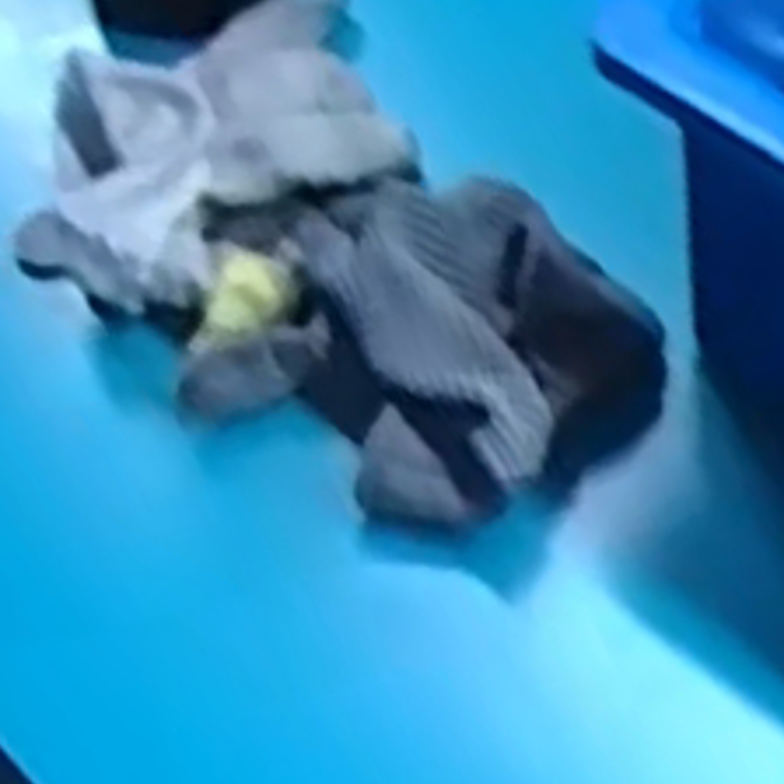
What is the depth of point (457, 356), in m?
0.512
